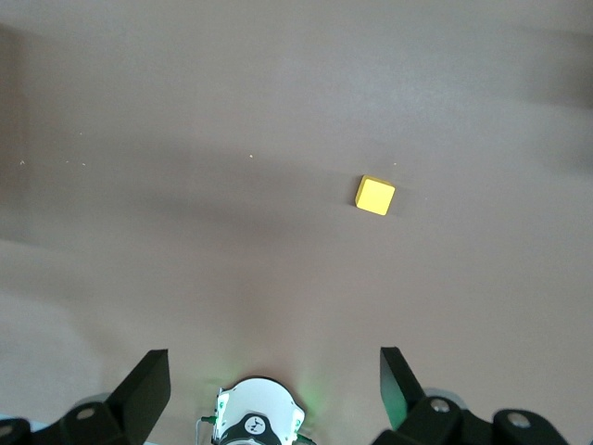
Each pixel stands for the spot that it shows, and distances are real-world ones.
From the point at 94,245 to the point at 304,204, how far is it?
42.6 centimetres

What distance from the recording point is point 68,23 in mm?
590

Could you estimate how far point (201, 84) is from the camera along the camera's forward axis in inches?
23.51

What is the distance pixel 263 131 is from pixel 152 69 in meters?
0.212

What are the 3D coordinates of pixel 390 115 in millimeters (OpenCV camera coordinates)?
(149, -176, 582)

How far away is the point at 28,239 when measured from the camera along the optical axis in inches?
28.12

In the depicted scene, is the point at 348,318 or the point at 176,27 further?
the point at 348,318

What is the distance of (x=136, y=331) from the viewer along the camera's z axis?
751 mm

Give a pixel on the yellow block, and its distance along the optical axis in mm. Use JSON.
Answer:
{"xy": [374, 195], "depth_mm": 576}

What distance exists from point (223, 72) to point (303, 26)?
0.147m

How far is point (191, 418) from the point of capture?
80.4cm

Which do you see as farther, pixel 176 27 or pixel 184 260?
pixel 184 260

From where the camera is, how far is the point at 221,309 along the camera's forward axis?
715 millimetres

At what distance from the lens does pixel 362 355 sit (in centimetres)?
71.3

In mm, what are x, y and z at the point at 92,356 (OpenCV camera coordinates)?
(-455, 292, 782)

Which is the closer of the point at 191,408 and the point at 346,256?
the point at 346,256

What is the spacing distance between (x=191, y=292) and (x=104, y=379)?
0.321m

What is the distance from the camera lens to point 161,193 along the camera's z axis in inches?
25.92
